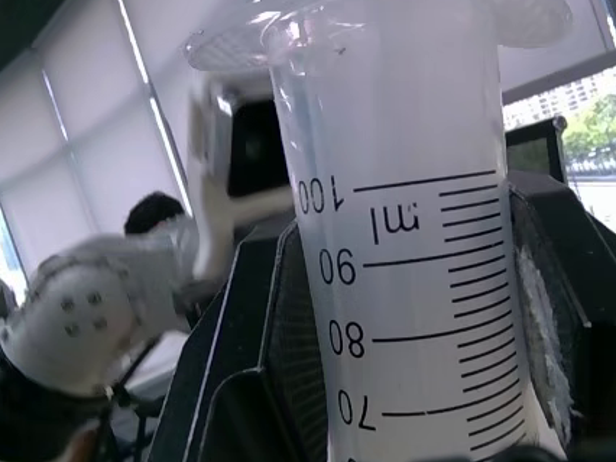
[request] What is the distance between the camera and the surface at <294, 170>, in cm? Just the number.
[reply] 8.7
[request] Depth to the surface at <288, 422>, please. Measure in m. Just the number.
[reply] 0.071
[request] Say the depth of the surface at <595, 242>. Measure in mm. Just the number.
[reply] 69
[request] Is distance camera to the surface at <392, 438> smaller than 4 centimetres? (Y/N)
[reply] N
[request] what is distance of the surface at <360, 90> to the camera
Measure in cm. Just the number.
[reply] 7.6
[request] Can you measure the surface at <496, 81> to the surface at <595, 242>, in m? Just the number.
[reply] 0.028
